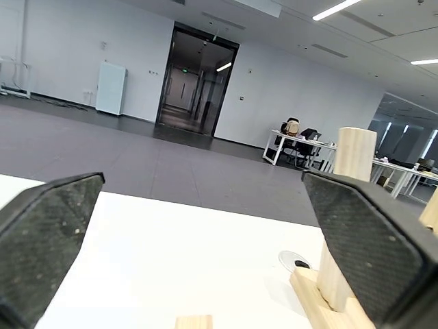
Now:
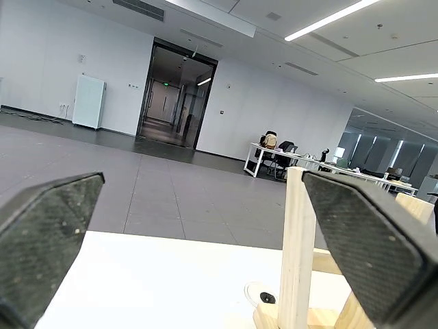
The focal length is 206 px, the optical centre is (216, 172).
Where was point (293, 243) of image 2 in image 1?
hidden
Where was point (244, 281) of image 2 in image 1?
[277, 249]
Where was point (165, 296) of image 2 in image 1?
[202, 254]
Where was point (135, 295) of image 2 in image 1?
[174, 251]
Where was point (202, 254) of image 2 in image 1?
[233, 223]
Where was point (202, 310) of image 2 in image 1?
[239, 269]
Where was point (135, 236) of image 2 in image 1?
[167, 203]
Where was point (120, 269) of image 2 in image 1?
[157, 228]
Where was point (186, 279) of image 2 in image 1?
[220, 242]
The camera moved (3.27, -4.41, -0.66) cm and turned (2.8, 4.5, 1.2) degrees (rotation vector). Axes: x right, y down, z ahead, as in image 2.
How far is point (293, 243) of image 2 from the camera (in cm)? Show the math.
In image 1: hidden, so can't triangulate
Depth by eye ≈ 24.8 cm
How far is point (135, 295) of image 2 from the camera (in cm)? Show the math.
In image 1: (174, 251)
Lens distortion: small
With the camera's turn undone = (174, 251) rotated by (-2.8, -4.5, -1.2) degrees = (158, 266)
Disparity in y = 266 - 295 = -29 px
Pixels from centre = 266 - 172 = 94 px
Depth = (focal length × move down - pixels from centre × move ahead) / disparity = (206 × (-4.41) - 94 × (-0.66)) / (-29) = (-908.46 - (-62.04)) / (-29) = -846.42 / (-29) = 29.2 cm
